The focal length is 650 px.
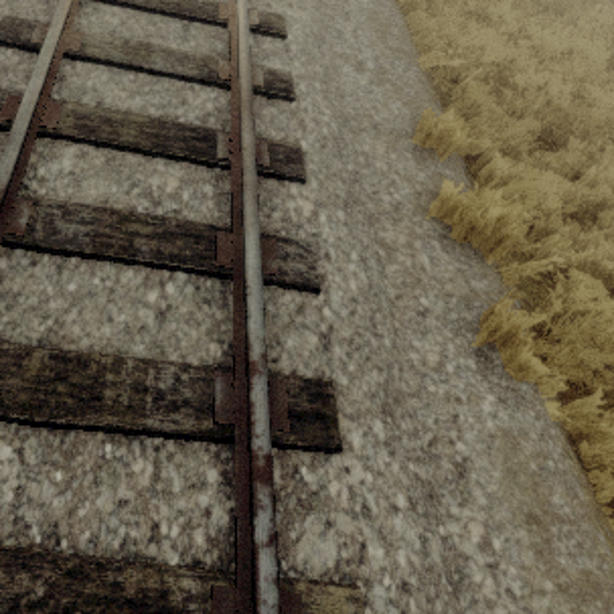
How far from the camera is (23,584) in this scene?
2.70 meters

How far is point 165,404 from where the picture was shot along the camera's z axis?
3.33 metres

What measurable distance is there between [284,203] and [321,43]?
249 centimetres

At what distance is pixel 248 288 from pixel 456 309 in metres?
1.67

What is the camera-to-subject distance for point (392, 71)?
6389 millimetres

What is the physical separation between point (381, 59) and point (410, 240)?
251 cm

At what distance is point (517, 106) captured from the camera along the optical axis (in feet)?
23.8

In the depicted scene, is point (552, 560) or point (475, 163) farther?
point (475, 163)

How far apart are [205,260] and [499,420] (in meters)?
1.98

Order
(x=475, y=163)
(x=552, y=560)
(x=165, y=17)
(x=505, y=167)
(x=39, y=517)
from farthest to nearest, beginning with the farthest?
(x=475, y=163) > (x=505, y=167) > (x=165, y=17) > (x=552, y=560) > (x=39, y=517)

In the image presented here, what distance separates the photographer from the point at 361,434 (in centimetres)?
371

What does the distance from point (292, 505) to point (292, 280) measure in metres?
1.31

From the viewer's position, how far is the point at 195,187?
4.34 metres

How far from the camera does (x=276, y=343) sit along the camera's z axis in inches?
151

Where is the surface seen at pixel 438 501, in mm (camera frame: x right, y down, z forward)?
(650, 966, 3827)

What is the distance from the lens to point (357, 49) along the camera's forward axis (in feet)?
21.1

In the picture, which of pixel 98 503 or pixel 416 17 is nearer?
pixel 98 503

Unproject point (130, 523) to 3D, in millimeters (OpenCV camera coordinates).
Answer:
(-799, 933, 3027)

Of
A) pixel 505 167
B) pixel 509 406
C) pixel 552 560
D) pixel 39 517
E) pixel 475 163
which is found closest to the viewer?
pixel 39 517

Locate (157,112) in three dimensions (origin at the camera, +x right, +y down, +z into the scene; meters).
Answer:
(-1.14, -1.48, 4.67)

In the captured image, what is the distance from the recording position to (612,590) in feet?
13.0

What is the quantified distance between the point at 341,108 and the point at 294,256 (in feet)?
6.78

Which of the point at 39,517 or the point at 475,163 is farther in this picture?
the point at 475,163
